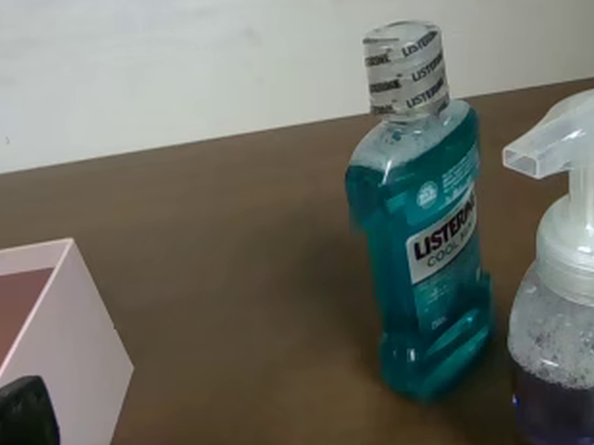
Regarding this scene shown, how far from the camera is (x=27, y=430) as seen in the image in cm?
8.5

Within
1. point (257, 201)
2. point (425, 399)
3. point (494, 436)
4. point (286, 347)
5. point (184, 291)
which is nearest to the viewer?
point (494, 436)

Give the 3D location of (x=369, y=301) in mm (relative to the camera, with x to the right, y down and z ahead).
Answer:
(45, 47, 383)

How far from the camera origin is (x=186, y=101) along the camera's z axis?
2.047 feet

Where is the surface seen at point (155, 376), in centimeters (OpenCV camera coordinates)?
(-7.9, 8.7, 36.9)

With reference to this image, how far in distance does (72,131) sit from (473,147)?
491 mm

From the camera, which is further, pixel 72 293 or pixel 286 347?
pixel 286 347

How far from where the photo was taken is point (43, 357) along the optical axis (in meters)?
0.284

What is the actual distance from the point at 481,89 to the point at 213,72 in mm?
265

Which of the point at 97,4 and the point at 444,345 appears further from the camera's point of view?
the point at 97,4

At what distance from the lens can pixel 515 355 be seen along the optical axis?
0.200m

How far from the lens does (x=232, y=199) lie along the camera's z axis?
1.729 feet

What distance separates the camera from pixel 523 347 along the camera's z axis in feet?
0.647

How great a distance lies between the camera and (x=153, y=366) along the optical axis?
0.376 m

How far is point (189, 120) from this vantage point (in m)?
0.635

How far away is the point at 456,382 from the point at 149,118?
437 mm

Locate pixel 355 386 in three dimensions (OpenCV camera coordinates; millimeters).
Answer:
(31, 84, 329)

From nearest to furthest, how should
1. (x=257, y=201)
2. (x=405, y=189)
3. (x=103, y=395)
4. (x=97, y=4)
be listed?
1. (x=405, y=189)
2. (x=103, y=395)
3. (x=257, y=201)
4. (x=97, y=4)

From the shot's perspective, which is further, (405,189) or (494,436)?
(494,436)

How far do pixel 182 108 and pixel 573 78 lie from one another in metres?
0.391

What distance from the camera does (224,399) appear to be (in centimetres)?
34.1

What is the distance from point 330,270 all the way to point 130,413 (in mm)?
147

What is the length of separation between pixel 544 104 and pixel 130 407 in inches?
17.09
